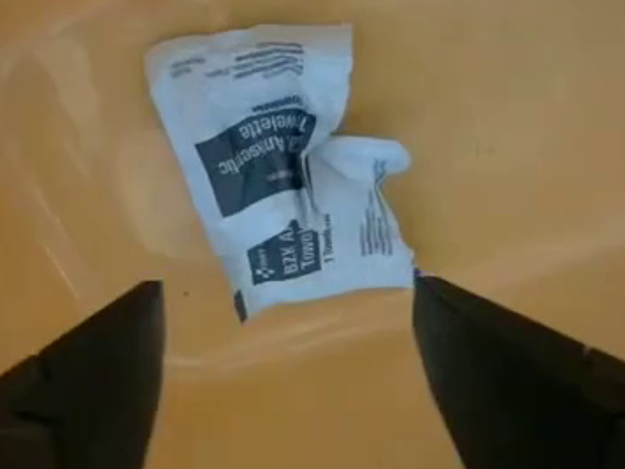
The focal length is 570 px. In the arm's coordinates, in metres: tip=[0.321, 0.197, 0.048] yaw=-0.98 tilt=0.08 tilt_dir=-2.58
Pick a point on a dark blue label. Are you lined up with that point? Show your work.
Dark blue label: pixel (280, 165)
Where the gripper would land: (274, 213)
Error right in the image ≈ 0.001 m
Error up in the image ≈ 0.012 m
Image right, in the arm's axes = (cos(yaw), sin(yaw)) = (cos(-0.98), sin(-0.98)) = (0.557, -0.830)
Image up, in the arm's axes = (-sin(yaw), cos(yaw)) = (0.830, 0.557)
Move = error right · image right + error up · image up = 0.001 · (0.557, -0.830) + 0.012 · (0.830, 0.557) = (0.011, 0.006) m
Target = tip + move = (0.321, 0.197) + (0.011, 0.006) = (0.332, 0.203) m
Length of the move = √(0.011² + 0.006²) = 0.013 m
Lined up (within 0.02 m)? 0.013 < 0.02, so yes
